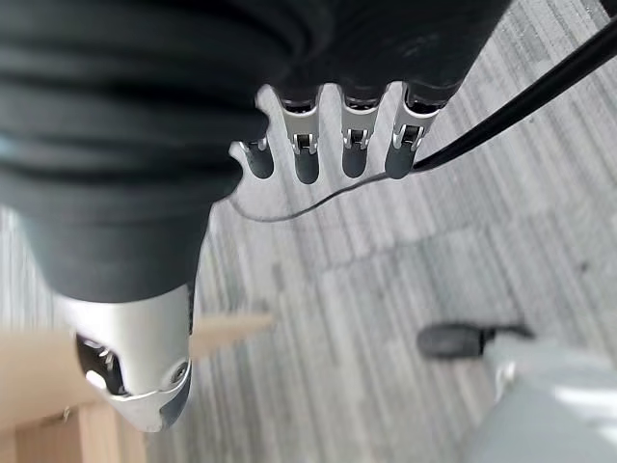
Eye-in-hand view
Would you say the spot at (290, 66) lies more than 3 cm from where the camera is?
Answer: yes
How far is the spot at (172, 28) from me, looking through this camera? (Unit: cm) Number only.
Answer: 3.8
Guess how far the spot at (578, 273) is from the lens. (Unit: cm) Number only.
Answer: 51.8
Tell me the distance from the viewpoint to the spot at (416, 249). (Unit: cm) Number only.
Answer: 59.8
